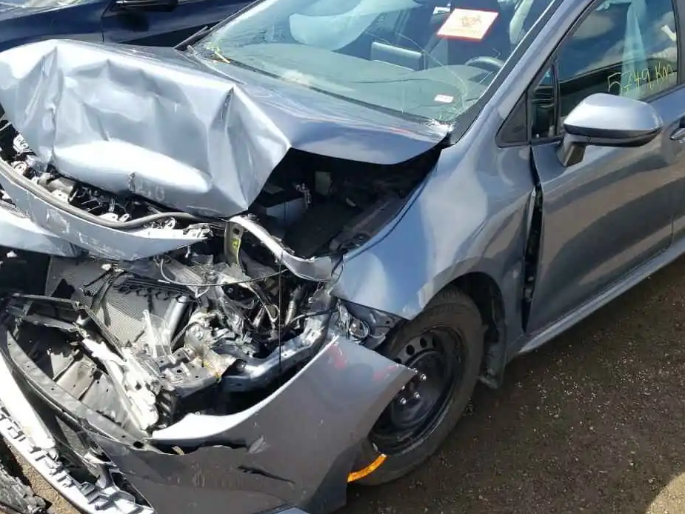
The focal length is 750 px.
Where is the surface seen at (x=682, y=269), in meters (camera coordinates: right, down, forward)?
(2.03, 0.07, 4.46)

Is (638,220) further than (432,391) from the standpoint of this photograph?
Yes

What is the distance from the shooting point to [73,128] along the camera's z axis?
2.65 meters

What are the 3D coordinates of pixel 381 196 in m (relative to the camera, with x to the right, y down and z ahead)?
(0.13, -0.20, 2.48)

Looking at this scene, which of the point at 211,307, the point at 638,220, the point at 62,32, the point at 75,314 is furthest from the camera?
the point at 62,32

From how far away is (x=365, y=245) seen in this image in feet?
7.39

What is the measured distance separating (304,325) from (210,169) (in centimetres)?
57

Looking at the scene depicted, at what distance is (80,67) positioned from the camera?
271 centimetres

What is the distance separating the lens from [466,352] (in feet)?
8.85

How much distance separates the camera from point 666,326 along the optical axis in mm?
3824

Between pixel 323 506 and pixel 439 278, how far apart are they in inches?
31.0

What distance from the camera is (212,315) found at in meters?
2.29

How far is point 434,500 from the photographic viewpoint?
8.76ft

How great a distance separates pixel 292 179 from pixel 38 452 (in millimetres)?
1215

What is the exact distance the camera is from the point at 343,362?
83.7 inches

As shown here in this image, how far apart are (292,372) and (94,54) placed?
141cm

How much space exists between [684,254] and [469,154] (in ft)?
8.45

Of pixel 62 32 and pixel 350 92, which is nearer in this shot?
pixel 350 92

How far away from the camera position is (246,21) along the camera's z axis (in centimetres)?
355

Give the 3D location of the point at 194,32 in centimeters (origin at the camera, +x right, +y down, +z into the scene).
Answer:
(-107, -162, 542)

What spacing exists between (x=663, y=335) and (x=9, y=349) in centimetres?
299

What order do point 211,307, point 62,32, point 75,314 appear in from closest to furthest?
point 211,307, point 75,314, point 62,32

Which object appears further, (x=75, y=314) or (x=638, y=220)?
(x=638, y=220)
